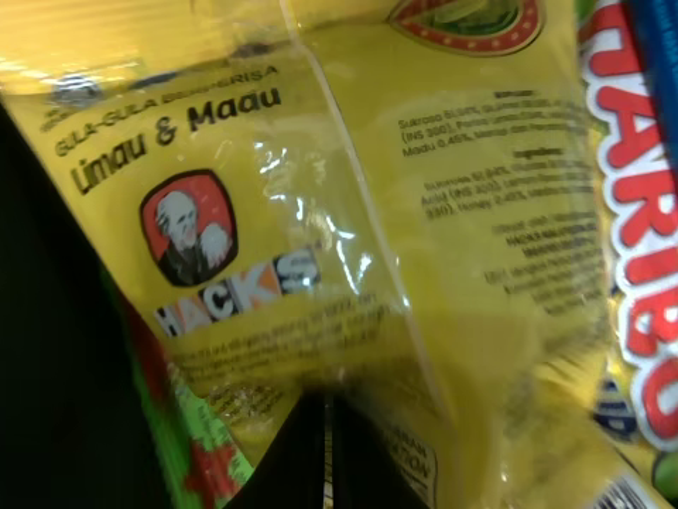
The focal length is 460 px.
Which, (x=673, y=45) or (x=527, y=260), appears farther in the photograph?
(x=673, y=45)

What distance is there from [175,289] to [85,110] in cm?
3.4

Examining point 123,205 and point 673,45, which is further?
point 673,45

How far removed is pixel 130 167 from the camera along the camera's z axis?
0.235ft

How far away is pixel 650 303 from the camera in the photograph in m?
0.11

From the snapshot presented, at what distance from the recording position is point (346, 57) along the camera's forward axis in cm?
7.5

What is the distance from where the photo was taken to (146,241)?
72 millimetres

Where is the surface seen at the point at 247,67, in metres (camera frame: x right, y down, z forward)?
(-0.015, -0.031, 0.076)

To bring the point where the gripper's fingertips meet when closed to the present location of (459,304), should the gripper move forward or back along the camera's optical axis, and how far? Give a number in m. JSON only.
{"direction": "back", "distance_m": 0.021}

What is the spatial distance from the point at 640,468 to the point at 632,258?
0.169 feet

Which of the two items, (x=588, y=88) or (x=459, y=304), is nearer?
(x=459, y=304)

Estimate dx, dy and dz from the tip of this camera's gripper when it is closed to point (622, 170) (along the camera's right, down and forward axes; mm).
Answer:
(71, -54, 15)

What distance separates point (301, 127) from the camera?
7.0 cm

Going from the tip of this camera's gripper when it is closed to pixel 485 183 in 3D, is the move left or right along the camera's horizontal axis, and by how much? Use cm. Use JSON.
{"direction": "right", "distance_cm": 2.7}

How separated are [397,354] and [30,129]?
0.07 meters

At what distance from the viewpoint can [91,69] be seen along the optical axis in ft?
0.26

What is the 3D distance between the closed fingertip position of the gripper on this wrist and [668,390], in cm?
8.8

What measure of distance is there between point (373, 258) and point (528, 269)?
0.03m

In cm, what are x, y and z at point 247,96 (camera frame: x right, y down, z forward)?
(-1.4, -2.5, 7.2)

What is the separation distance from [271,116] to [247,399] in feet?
0.16

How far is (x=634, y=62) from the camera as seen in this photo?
108 mm

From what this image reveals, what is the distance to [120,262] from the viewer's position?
0.07m

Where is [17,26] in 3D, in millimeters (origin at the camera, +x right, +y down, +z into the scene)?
(-56, -40, 77)

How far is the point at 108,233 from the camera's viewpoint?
0.244 feet

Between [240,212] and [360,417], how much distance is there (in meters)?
0.04
